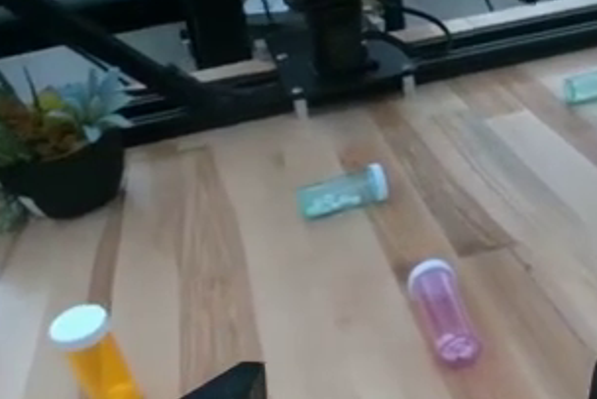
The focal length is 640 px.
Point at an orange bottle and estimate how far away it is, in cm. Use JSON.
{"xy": [81, 335], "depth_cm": 29.0}
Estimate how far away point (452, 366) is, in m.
0.33
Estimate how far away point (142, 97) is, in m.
0.62
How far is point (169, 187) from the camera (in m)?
0.53
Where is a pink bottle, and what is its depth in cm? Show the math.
Pixel: (431, 280)
Opposite edges: (423, 261), (462, 366)
Size in the image = sqrt((462 - 423)^2 + (366 - 261)^2) = 112 px
True size: about 6.3 cm
Depth = focal length * true size / size in the image = 640 * 6.3 / 112 = 36.0 cm
